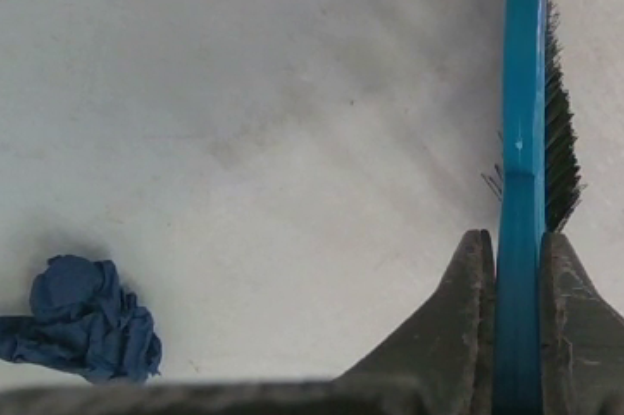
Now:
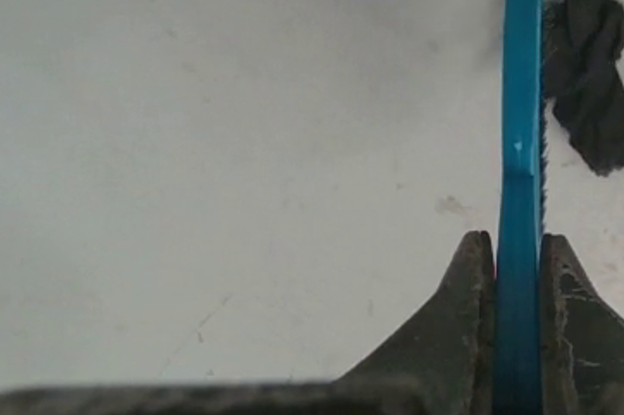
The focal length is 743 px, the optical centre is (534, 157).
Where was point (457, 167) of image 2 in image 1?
out of view
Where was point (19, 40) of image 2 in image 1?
out of view
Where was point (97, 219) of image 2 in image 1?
out of view
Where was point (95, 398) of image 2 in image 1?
on the gripper
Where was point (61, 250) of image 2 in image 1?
out of view
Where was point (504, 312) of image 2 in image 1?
on the gripper
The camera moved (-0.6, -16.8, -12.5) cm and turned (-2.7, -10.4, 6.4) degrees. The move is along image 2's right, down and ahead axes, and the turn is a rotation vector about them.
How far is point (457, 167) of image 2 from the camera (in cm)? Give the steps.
In image 1: out of view, so can't triangulate
Depth: about 32.7 cm
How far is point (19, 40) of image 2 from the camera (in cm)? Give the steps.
In image 1: out of view, so can't triangulate
Depth: about 30.9 cm
